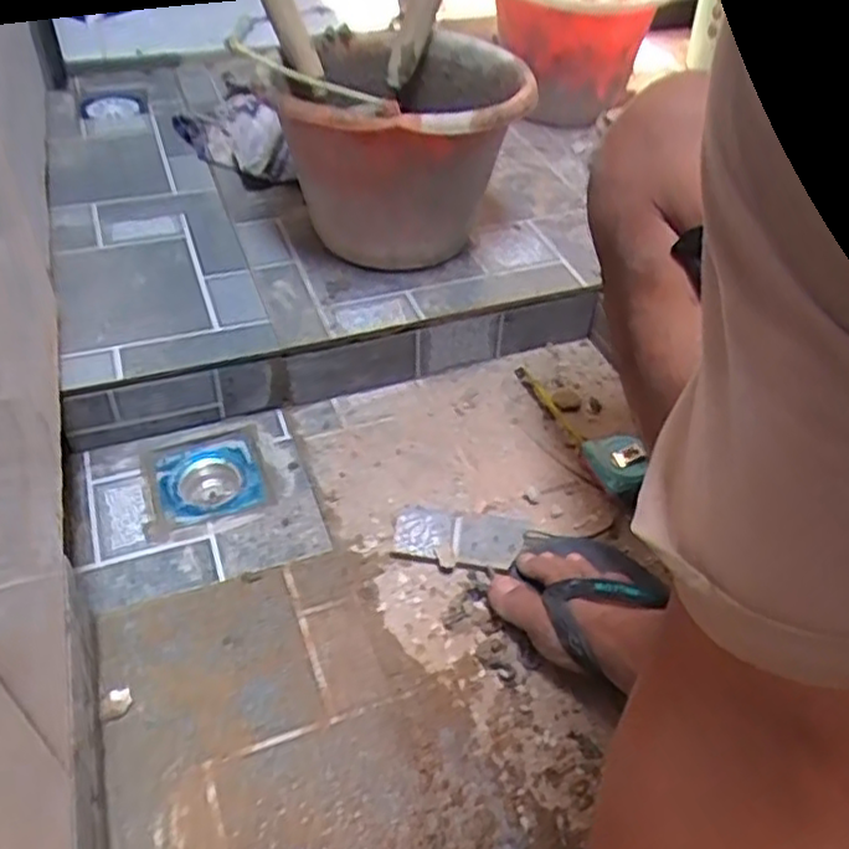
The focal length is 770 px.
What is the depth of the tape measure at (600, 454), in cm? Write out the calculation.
Edge pixels: (522, 366), (623, 499)
True size ≈ 18.0 cm
Size in pixels = √((623 − 522)² + (499 − 366)²) = 167 px
Depth = focal length × true size ÷ size in pixels = 770 × 18.0 ÷ 167 = 83.0 cm
